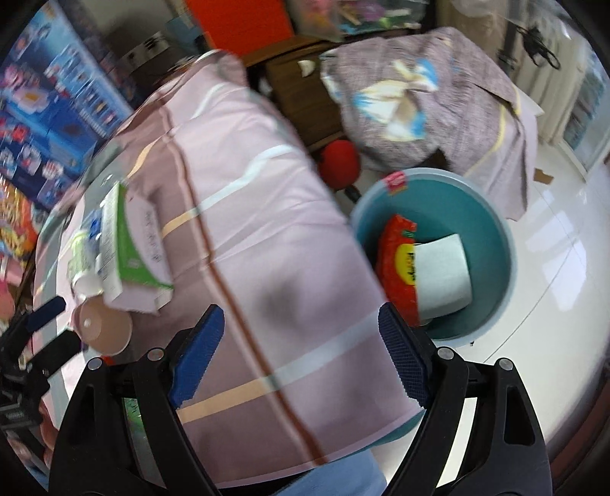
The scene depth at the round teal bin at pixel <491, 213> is twenty-four centimetres.
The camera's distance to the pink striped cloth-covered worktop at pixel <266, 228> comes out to twenty-one centimetres.
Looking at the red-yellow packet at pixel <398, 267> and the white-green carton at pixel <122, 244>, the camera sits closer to the white-green carton.
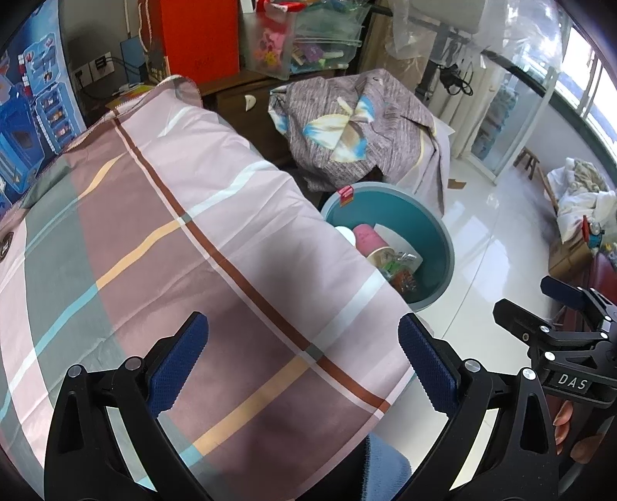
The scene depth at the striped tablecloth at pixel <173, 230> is twenty-four centimetres.
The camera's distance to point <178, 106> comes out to thirty-two centimetres.
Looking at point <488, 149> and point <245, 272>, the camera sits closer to point <245, 272>.
